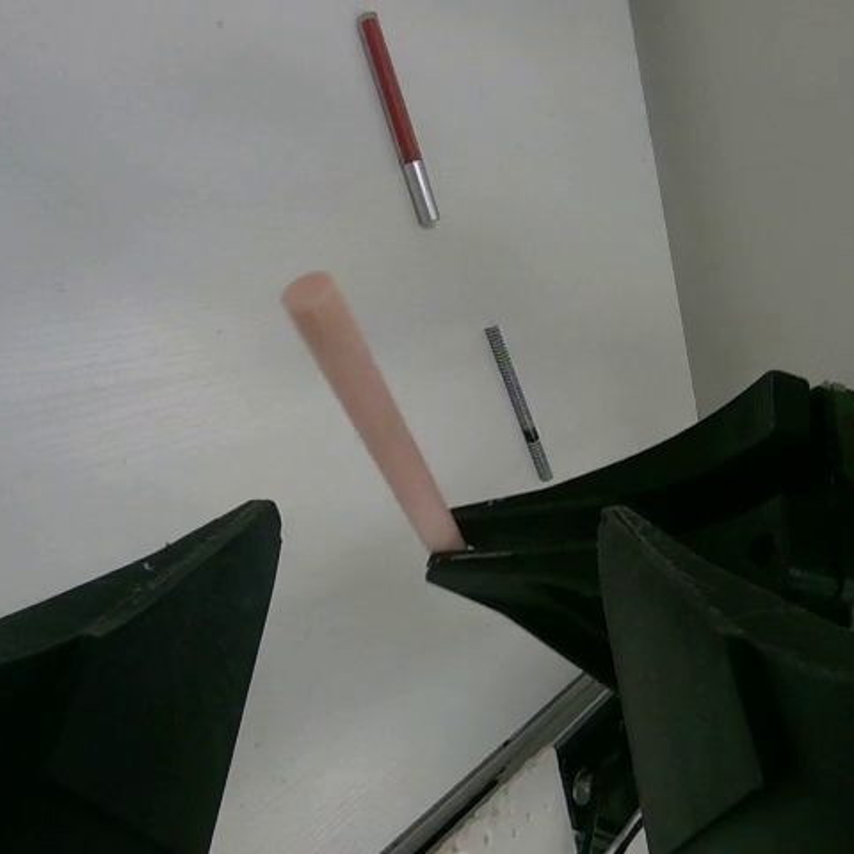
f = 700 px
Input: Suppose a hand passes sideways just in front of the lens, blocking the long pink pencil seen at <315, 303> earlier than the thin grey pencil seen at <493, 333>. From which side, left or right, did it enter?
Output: left
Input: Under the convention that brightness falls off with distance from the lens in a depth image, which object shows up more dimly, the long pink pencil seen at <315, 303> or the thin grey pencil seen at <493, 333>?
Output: the thin grey pencil
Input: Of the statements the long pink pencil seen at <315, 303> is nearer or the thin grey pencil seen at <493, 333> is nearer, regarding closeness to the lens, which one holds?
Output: the long pink pencil is nearer
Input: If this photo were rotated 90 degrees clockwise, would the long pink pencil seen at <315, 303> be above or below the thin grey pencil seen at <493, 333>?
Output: above
